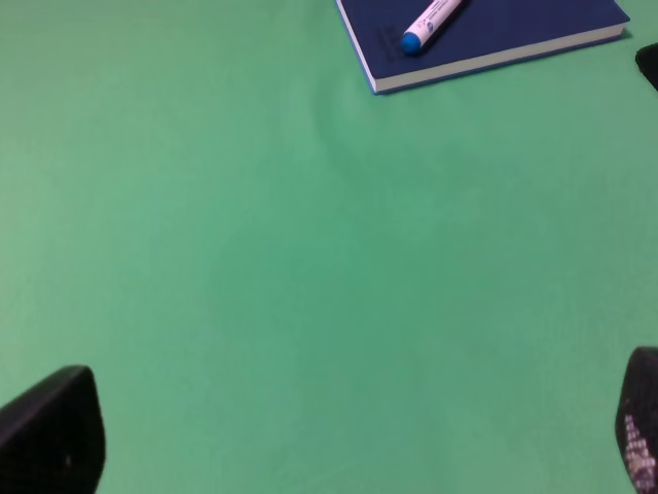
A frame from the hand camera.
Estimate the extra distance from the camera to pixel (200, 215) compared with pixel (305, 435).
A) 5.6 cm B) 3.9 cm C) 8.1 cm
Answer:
C
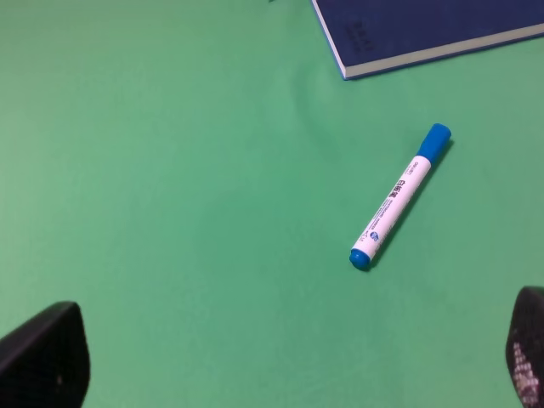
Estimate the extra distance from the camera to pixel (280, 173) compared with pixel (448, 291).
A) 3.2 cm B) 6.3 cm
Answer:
B
